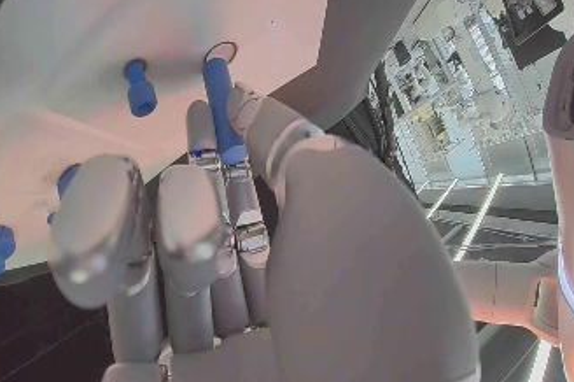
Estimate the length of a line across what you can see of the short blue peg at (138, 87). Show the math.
Actual size ≈ 2.4 cm
Opposite edges: (132, 59), (146, 116)
Apparent size = √((146 - 132)² + (116 - 59)²) = 59 px
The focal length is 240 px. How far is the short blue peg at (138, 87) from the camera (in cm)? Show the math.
Distance = focal length × actual size / apparent size = 240 × 2.4 / 59 = 9.8 cm
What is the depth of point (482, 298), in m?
0.307
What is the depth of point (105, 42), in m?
0.075
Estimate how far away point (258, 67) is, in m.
0.178
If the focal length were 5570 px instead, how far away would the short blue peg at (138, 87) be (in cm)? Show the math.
Distance = focal length × actual size / apparent size = 5570 × 2.4 / 59 = 226.6 cm
